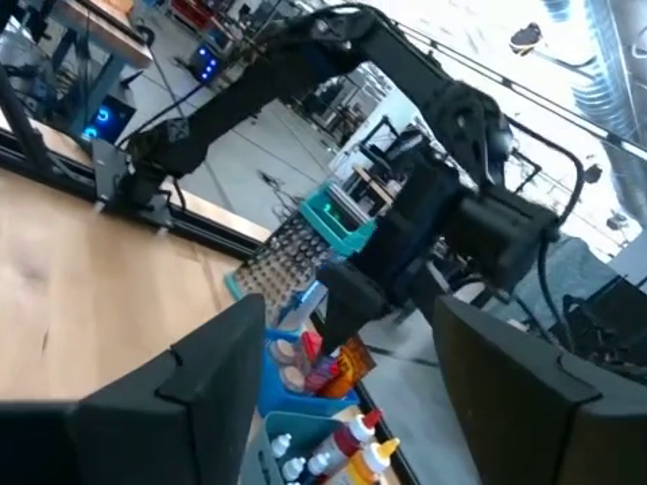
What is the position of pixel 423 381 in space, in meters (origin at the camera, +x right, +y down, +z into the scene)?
(0.772, 1.078, 3.403)

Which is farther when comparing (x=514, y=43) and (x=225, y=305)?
(x=514, y=43)

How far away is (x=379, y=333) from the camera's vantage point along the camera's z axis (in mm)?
3575

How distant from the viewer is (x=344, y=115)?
5241 mm

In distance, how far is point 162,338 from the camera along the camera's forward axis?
1.724ft

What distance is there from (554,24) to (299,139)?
2814 millimetres

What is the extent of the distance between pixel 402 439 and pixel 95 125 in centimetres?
237.6

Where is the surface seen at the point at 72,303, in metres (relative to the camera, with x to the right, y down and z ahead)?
(-0.275, 0.067, 0.470)

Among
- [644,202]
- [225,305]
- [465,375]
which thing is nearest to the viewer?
[465,375]

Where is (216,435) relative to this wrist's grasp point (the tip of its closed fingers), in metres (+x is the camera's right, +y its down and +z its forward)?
(-0.025, 0.013, -0.041)

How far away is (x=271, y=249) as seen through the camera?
2.351 feet

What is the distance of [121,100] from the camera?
7.201 feet

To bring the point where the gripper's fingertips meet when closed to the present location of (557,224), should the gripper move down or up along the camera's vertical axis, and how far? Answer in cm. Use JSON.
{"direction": "up", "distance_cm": 3.2}

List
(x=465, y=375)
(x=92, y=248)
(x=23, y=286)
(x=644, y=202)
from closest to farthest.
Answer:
1. (x=465, y=375)
2. (x=23, y=286)
3. (x=92, y=248)
4. (x=644, y=202)

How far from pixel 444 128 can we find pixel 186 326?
0.402m

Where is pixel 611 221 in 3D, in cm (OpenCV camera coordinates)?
(273.7, -19.8, 420.4)

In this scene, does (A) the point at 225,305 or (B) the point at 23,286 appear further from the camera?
(A) the point at 225,305

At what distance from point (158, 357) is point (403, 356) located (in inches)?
142.49

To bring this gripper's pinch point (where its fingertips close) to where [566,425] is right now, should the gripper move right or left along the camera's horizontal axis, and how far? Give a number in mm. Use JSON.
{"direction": "right", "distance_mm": 25}

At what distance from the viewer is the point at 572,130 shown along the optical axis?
4.199 metres

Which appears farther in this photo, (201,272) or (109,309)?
(201,272)

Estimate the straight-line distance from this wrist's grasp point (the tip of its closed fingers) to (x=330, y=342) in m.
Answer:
0.329

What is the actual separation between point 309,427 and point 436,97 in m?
0.384

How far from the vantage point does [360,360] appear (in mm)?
588

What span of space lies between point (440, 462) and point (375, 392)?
1.752ft

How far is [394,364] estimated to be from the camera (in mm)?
3280

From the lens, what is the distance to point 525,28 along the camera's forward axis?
4.026 meters
